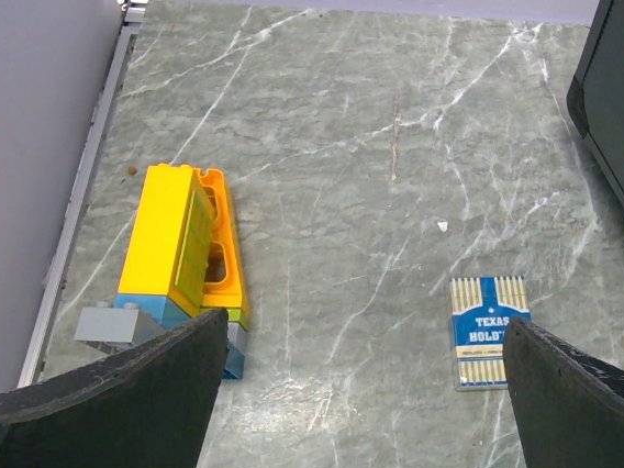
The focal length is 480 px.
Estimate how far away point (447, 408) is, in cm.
37.8
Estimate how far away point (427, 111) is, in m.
0.49
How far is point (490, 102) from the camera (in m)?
0.50
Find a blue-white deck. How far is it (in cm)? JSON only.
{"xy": [488, 346], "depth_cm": 37.7}
